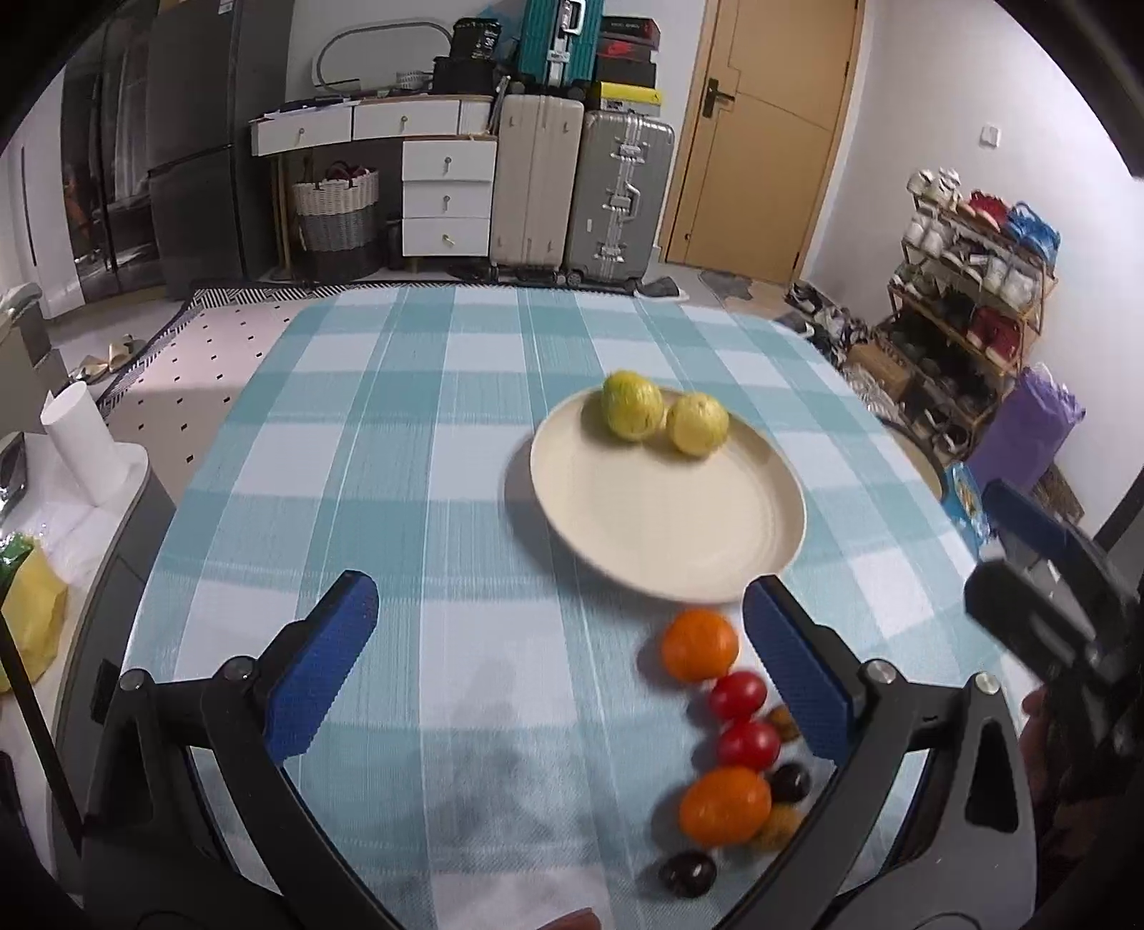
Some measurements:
| the yellow-green citrus fruit seen at (x=629, y=398) - width | 0.051 meters |
| the yellow-green citrus fruit seen at (x=629, y=398) depth | 0.346 meters |
| 3D distance between the dark fruit seen at (x=788, y=780) and the plate seen at (x=669, y=524) | 0.207 meters |
